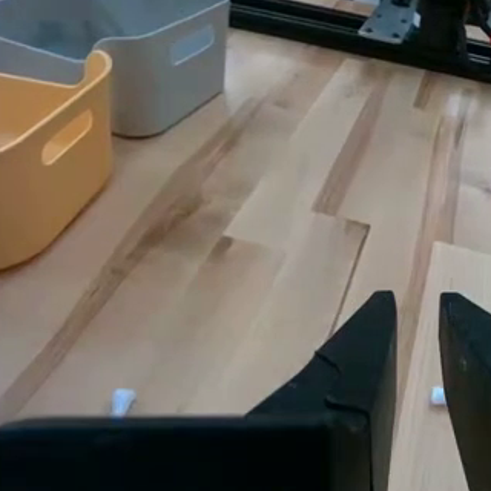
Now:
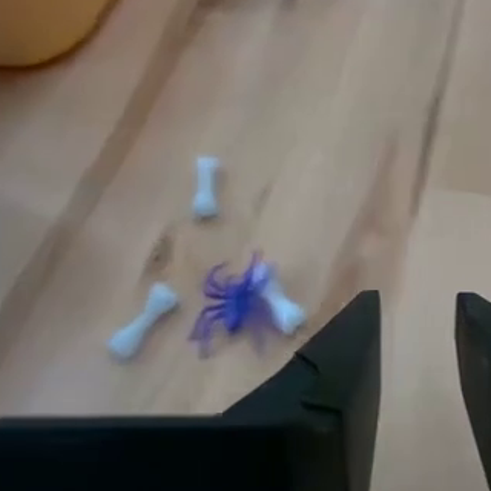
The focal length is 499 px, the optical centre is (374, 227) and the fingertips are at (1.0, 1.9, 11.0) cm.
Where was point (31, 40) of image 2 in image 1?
out of view
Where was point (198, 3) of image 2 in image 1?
[140, 242]
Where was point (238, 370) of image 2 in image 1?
out of view
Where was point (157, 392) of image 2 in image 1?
out of view
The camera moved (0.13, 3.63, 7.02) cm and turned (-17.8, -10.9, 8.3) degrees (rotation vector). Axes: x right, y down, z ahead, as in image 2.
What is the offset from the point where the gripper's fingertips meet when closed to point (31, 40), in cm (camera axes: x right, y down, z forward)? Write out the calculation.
Same point in image 1: out of view, so can't triangulate
Depth by eye ≈ 21.4 cm
Right of the camera ≈ -14.9 cm
Down from the camera ≈ -8.1 cm
From the fingertips = (right, down, depth) − fingertips = (-14.9, -8.1, 21.4) − (1.0, 1.9, 11.0) = (-15.9, -10.0, 10.4) cm
Between the fingers? no
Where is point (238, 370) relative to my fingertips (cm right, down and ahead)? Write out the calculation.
Same point in image 1: out of view, so can't triangulate
Depth by eye ≈ 14.7 cm
Right of the camera = (x − centre x) × depth ÷ focal length = (238 − 374) × 14.7 ÷ 499 = -4.0 cm
Down from the camera = (y − centre y) × depth ÷ focal length = (370 − 227) × 14.7 ÷ 499 = 4.2 cm
From the fingertips = (right, down, depth) − fingertips = (-4.0, 4.2, 14.7) − (1.0, 1.9, 11.0) = (-5.0, 2.3, 3.7) cm
Between the fingers? no
